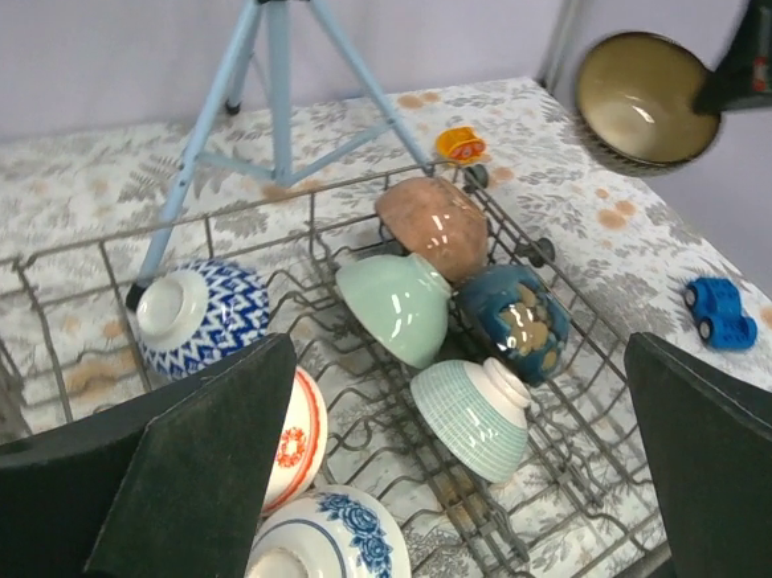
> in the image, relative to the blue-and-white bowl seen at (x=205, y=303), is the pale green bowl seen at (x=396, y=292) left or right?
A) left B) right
B
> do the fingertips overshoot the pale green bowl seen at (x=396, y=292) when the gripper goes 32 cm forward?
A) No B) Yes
B
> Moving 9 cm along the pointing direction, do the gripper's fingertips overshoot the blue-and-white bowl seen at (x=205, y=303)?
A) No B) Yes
A
